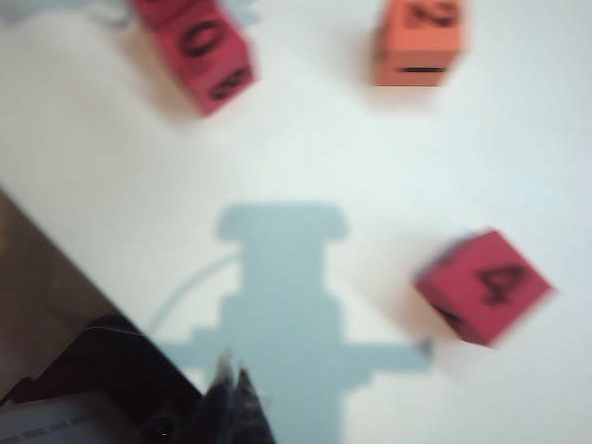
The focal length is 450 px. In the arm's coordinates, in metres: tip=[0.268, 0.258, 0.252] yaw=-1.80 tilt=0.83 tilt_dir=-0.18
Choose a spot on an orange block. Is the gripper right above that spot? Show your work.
Orange block: at (423, 34)
Where the gripper would land: (282, 346)
Gap right in the picture ≈ 0.091 m
Gap up in the picture ≈ 0.201 m
Picture right, in the arm's axes = (cos(yaw), sin(yaw)) = (cos(-1.80), sin(-1.80)) = (-0.227, -0.974)
Picture up, in the arm's axes = (-sin(yaw), cos(yaw)) = (0.974, -0.227)
Move = gap right * picture right + gap up * picture up = 0.091 * (-0.227, -0.974) + 0.201 * (0.974, -0.227) = (0.175, -0.134) m
New position = tip + move = (0.268, 0.258) + (0.175, -0.134) = (0.443, 0.124) m
Distance to move = sqrt(0.175^2 + (-0.134)^2) = 0.220 m
Lined up (within 0.02 m)? 0.220 >= 0.02, so no
